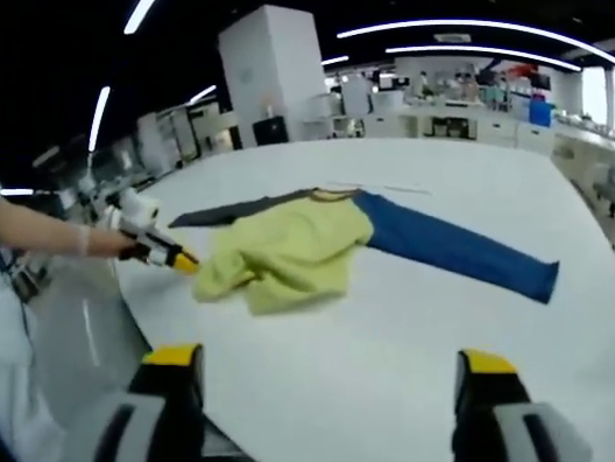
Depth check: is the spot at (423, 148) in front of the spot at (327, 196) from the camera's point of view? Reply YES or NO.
NO
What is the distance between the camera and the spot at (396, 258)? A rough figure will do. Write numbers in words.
Thirty-five centimetres
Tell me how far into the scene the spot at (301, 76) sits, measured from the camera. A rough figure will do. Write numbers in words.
Two hundred eighty centimetres
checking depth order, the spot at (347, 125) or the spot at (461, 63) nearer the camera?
The spot at (347, 125)
